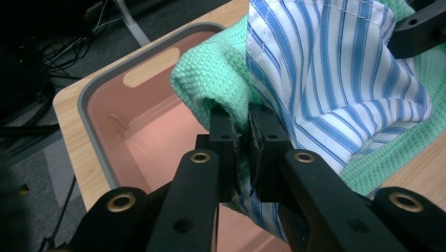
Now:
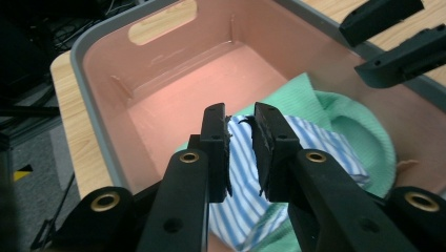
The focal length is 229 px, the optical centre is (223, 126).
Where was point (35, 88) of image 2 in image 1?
[26, 108]
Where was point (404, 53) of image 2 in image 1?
moved
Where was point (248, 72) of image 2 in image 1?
hidden
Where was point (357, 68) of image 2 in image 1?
moved
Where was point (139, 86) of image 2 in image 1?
[133, 119]
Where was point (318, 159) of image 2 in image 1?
on the gripper
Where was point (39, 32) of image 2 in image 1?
[28, 51]
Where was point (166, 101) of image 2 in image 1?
[157, 131]
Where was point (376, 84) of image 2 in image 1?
moved
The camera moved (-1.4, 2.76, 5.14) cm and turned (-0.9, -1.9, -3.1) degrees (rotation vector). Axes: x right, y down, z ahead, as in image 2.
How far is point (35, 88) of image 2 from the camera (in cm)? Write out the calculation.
Match in image 1: (26, 108)
Lens distortion: small
Corrected for the turn = (26, 108) rotated by (0.9, 1.9, 3.1) degrees = (40, 95)
Parallax in y = 95 - 88 = 7 px, too small to triangulate
Estimated depth ~ 122.3 cm
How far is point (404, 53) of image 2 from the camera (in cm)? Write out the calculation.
Match in image 1: it moved, so can't triangulate
Estimated depth ~ 11.5 cm
